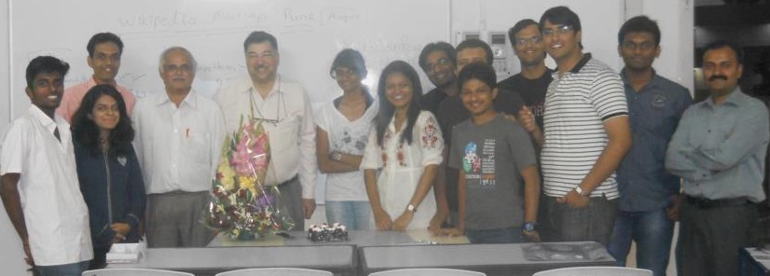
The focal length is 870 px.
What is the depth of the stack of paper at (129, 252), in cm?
323.6
